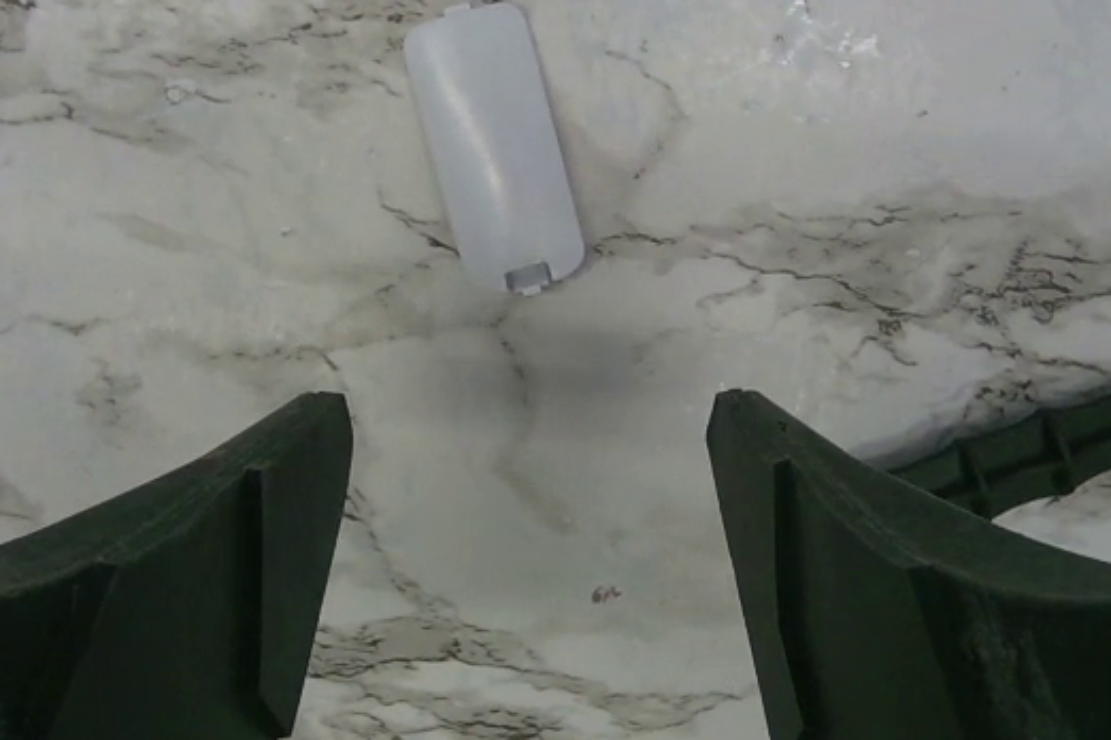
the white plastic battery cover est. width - 1.1 inches
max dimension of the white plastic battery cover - 2.5 inches
